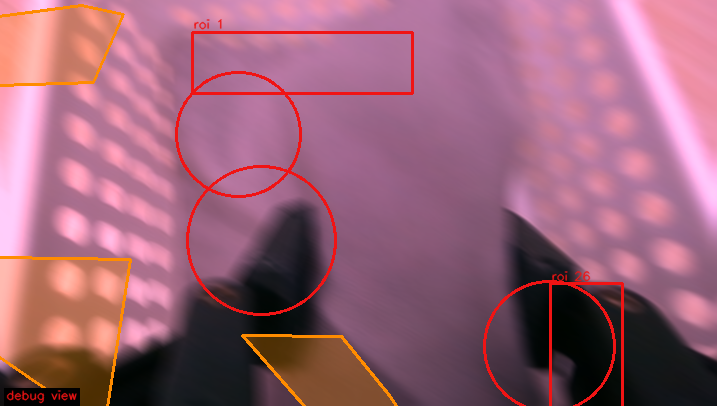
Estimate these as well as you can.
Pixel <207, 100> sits 16 cm from the camera.
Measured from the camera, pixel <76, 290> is 9 cm away.
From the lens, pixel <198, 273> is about 14 cm away.
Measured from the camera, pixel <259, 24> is 16 cm away.
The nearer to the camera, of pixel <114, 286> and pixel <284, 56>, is pixel <114, 286>.
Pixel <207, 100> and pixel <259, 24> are 4 cm apart.
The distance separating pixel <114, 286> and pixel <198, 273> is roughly 3 cm.
